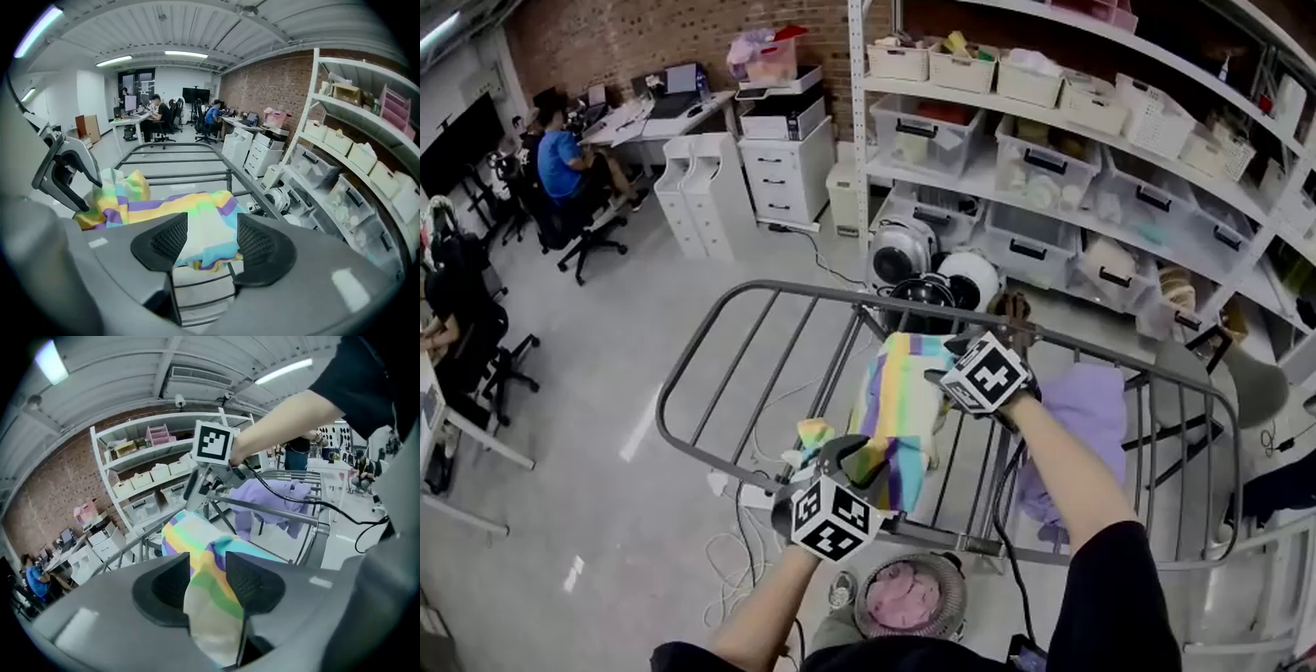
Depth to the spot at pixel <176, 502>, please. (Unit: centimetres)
130.5 cm.
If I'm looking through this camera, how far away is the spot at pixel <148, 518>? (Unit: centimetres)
116.9 cm.
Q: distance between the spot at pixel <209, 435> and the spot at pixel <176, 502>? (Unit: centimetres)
124.8 cm.
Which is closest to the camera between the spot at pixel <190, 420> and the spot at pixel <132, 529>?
The spot at pixel <132, 529>.
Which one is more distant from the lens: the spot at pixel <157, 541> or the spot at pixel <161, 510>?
The spot at pixel <161, 510>.
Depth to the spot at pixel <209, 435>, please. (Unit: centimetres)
14.4 cm.
